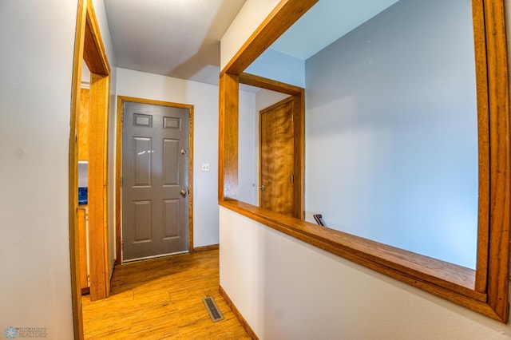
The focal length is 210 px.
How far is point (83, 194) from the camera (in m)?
2.152
